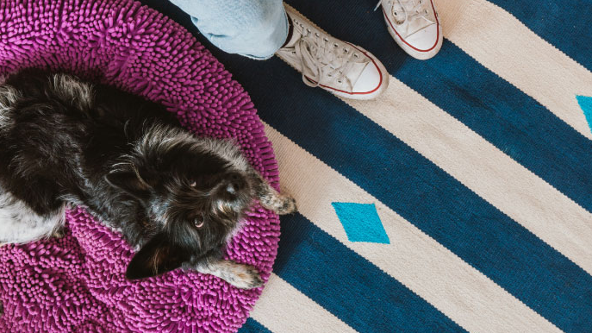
Q1. depth of the white sneaker located at (333, 62)
A1. 1068 mm.

Q2. Is the white sneaker located at (333, 62)'s width bigger than 200 mm? (yes/no)
A2. No.

